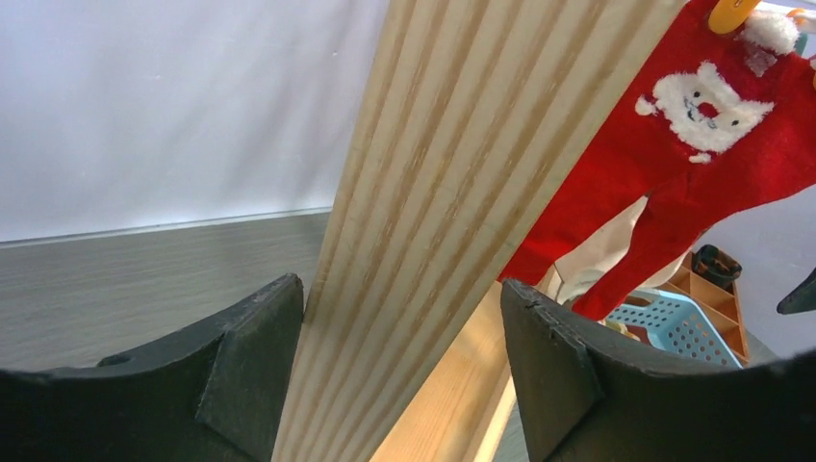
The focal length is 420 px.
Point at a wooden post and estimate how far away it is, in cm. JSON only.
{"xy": [499, 79], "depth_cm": 8.6}
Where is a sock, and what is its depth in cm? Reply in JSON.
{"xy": [763, 170], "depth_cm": 22.2}
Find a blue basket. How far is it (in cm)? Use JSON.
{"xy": [681, 331], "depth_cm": 62.3}
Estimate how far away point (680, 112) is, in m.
0.231
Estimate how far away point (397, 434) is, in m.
0.416
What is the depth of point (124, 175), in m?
0.471
